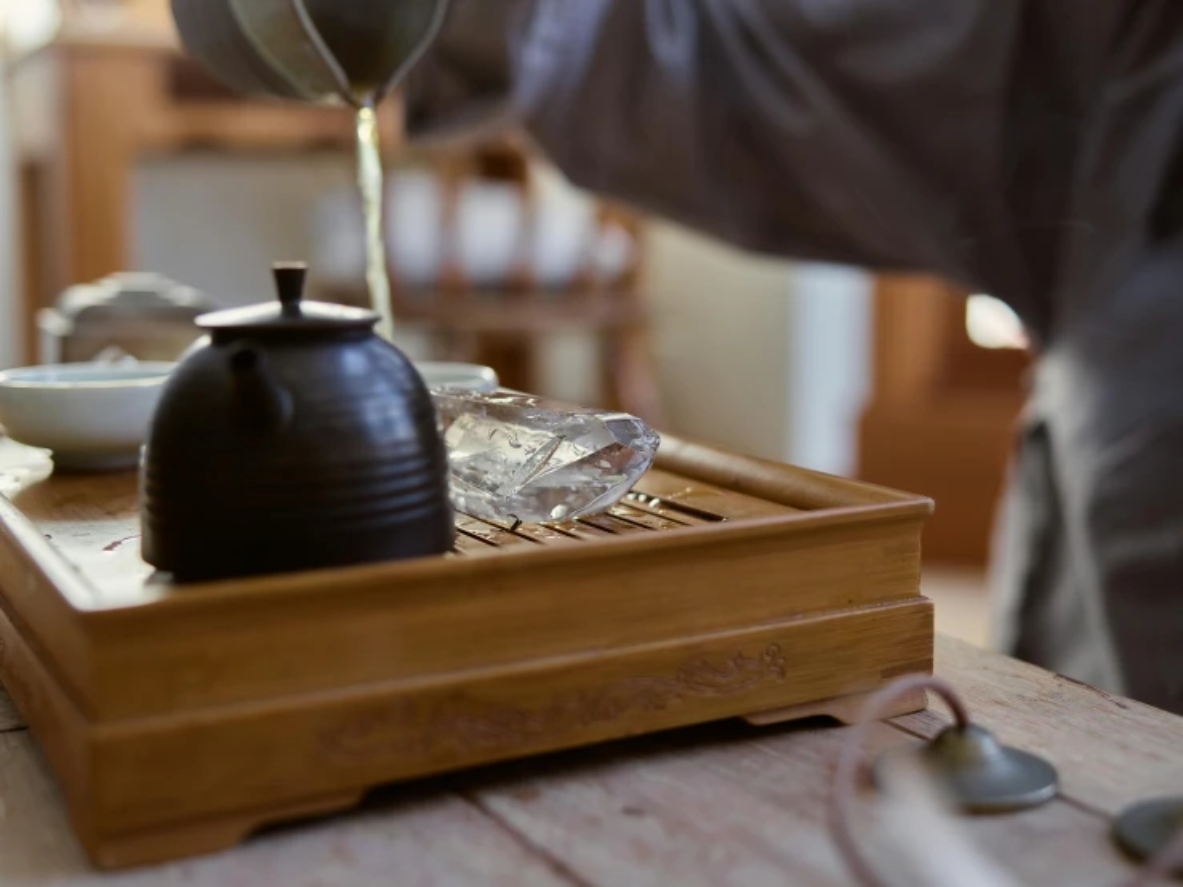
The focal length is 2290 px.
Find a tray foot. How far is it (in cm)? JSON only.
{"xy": [205, 833], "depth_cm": 64.0}
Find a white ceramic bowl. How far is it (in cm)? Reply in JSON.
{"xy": [458, 375], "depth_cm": 92.4}
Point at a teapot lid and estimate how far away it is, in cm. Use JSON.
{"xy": [290, 309], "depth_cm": 68.6}
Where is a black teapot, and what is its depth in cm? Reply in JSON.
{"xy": [292, 445], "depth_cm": 65.6}
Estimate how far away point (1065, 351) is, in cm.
109.8
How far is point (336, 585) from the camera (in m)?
0.642
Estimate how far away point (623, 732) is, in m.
0.694
